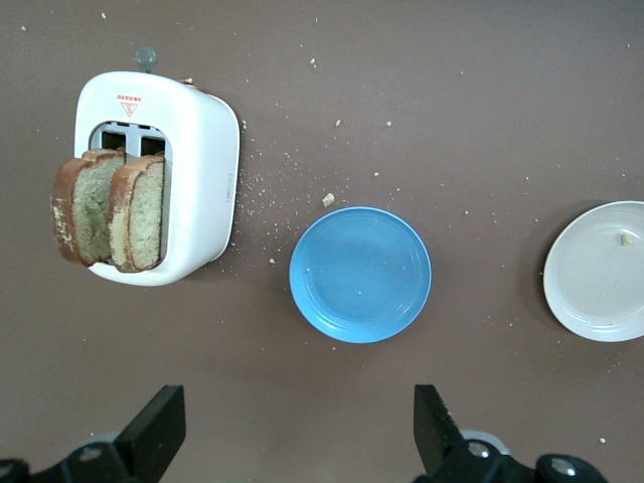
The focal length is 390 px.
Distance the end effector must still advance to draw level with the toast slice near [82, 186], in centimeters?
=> 18.8 centimeters.
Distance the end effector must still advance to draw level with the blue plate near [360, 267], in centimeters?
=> 39.9 centimeters.
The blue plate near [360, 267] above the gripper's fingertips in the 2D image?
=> Yes.
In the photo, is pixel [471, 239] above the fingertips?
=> Yes.
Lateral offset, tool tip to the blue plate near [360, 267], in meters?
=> 0.060 meters right, approximately.
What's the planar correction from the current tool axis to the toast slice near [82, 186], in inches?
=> The gripper should go 8.1 inches left and 3.9 inches up.
